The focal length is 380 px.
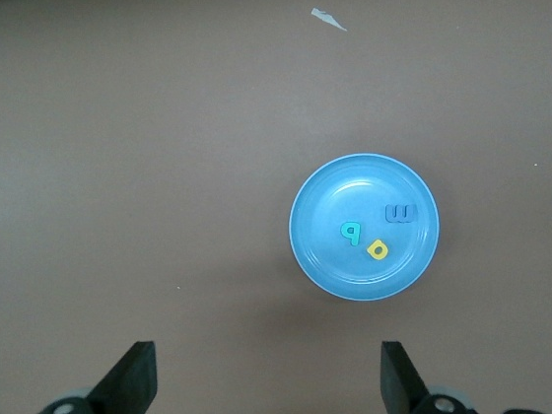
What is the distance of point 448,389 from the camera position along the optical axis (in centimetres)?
53.0

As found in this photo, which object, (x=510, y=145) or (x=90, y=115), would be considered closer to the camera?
(x=510, y=145)

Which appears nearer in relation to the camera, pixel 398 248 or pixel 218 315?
pixel 398 248

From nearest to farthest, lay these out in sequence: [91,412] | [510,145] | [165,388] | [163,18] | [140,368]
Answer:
1. [91,412]
2. [140,368]
3. [510,145]
4. [163,18]
5. [165,388]

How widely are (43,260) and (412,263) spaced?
53.4 centimetres

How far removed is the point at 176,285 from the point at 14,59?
39.9cm

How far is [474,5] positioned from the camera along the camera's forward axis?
488 mm

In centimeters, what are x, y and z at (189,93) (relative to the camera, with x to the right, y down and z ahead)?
(-12.0, -15.9, 53.8)

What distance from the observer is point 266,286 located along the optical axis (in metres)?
0.547

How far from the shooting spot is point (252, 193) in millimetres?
539

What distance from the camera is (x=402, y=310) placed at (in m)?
0.529

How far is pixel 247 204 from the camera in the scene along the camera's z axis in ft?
1.776

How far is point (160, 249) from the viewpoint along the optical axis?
56.0cm

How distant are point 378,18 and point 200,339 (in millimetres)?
515

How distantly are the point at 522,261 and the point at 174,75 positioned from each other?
547mm

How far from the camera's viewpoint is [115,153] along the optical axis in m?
0.556

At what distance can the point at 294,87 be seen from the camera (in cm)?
52.2

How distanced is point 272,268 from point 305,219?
0.086 meters

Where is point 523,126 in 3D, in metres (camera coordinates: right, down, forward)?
(0.333, -0.108, 0.493)

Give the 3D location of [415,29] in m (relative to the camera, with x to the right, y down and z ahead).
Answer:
(0.187, -0.238, 0.499)

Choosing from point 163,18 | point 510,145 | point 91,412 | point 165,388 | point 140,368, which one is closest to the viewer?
point 91,412

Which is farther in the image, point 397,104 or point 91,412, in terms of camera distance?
point 397,104

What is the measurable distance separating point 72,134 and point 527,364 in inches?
28.54
